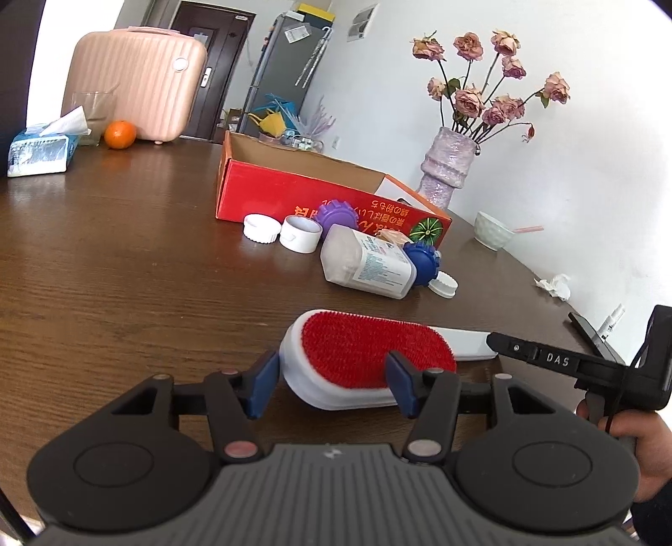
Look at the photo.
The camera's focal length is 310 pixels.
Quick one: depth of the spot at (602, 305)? Depth: 538 millimeters.
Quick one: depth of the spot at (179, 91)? Depth: 473 millimeters.
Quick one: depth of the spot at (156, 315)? Depth: 180 millimeters.
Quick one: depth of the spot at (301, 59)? Depth: 2503 millimeters.
